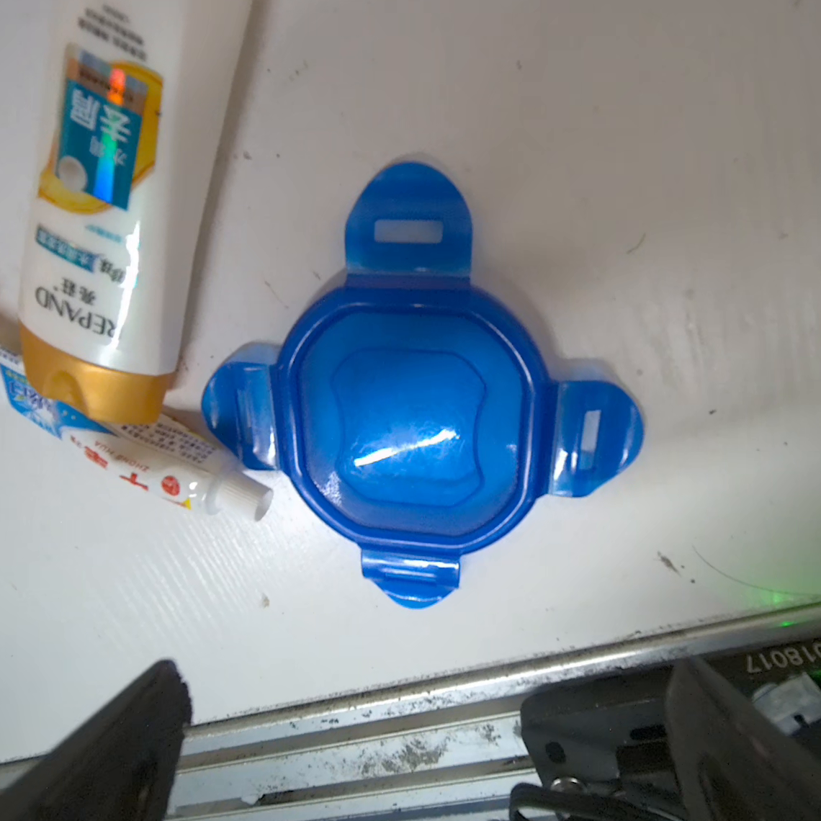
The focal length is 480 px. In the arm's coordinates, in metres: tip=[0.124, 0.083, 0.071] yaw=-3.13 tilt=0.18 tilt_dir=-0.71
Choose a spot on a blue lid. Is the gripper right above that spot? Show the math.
Blue lid: at (410, 414)
Going straight down, the gripper lands at: (450, 512)
Gap right in the image: about -0.013 m
Gap up in the image: about 0.031 m
Image right, in the arm's axes = (cos(yaw), sin(yaw)) = (cos(-3.13), sin(-3.13)) = (-1.000, -0.012)
Image up, in the arm's axes = (-sin(yaw), cos(yaw)) = (0.012, -1.000)
Move = gap right * image right + gap up * image up = -0.013 * (-1.000, -0.012) + 0.031 * (0.012, -1.000) = (0.013, -0.031) m
Goal = tip + move = (0.124, 0.083) + (0.013, -0.031) = (0.137, 0.052) m
Length of the move = sqrt(0.013^2 + (-0.031)^2) = 0.034 m
Lined up (within 0.02 m)? 0.034 >= 0.02, so no
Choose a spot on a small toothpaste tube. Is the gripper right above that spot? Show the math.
Small toothpaste tube: at (160, 459)
Going straight down, the gripper lands at: (450, 512)
Gap right in the image: about -0.091 m
Gap up in the image: about 0.016 m
Image right, in the arm's axes = (cos(yaw), sin(yaw)) = (cos(-3.13), sin(-3.13)) = (-1.000, -0.012)
Image up, in the arm's axes = (-sin(yaw), cos(yaw)) = (0.012, -1.000)
Move = gap right * image right + gap up * image up = -0.091 * (-1.000, -0.012) + 0.016 * (0.012, -1.000) = (0.091, -0.015) m
Goal = tip + move = (0.124, 0.083) + (0.091, -0.015) = (0.215, 0.068) m
Length of the move = sqrt(0.091^2 + (-0.015)^2) = 0.092 m
Lined up (within 0.02 m)? 0.092 >= 0.02, so no
